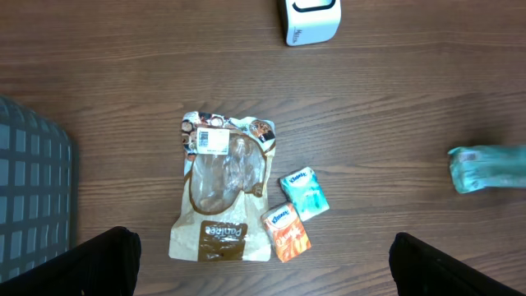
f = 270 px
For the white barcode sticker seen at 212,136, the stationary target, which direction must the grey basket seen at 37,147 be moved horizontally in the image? Right
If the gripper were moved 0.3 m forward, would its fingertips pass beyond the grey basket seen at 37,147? Yes
